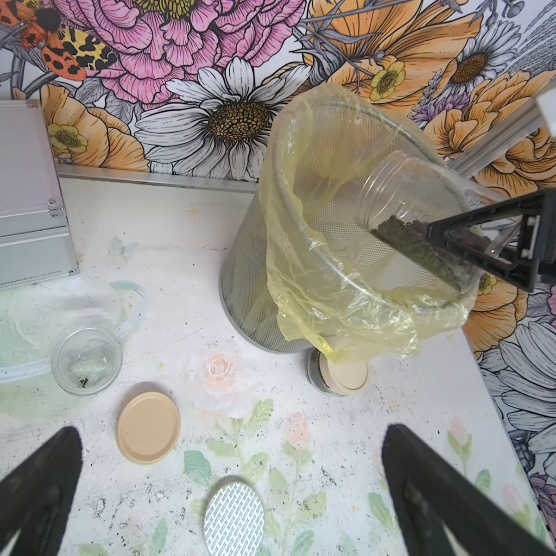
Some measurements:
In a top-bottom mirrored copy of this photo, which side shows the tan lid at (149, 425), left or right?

Left

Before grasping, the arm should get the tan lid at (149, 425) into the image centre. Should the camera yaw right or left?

Left

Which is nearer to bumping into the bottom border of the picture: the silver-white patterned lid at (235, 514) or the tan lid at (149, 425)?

The silver-white patterned lid

